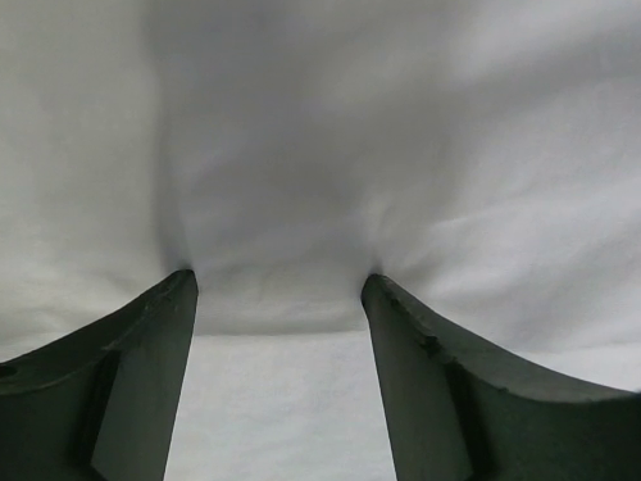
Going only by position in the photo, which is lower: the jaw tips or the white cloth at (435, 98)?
the jaw tips
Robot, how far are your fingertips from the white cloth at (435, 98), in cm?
6.8
